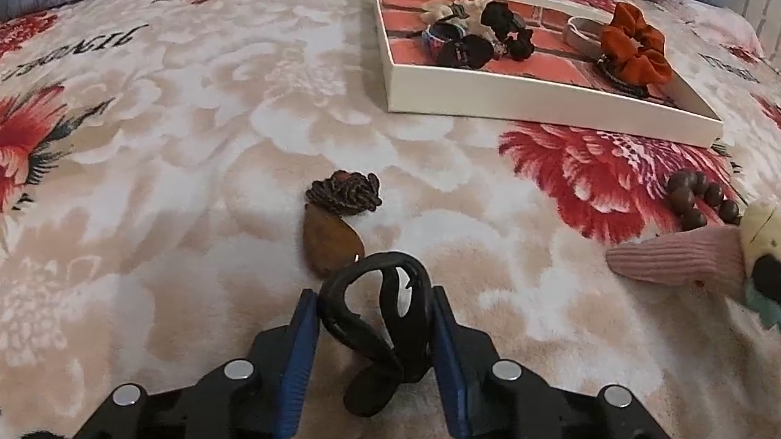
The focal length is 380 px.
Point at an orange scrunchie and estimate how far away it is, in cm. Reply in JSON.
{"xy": [638, 63], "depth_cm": 28.3}
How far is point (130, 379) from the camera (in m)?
0.12
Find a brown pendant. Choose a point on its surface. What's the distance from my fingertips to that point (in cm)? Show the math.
Where the fingertips would meet: at (370, 305), depth ≈ 13.1 cm
Brown pendant: at (332, 246), depth ≈ 16.1 cm
Ahead = object depth - fingertip depth = 16.1 - 13.1 = 3.0 cm
Right of the fingertips ≈ -1.6 cm
Down from the fingertips ≈ -1.8 cm
Distance = √(ahead² + right² + down²) = √(3.0² + (-1.6)² + (-1.8)²) = 3.8 cm
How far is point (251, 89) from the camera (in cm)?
25.1
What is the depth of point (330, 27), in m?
0.34
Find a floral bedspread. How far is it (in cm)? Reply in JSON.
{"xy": [93, 199], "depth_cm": 17.6}
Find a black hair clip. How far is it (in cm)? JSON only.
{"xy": [372, 387], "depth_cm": 11.6}
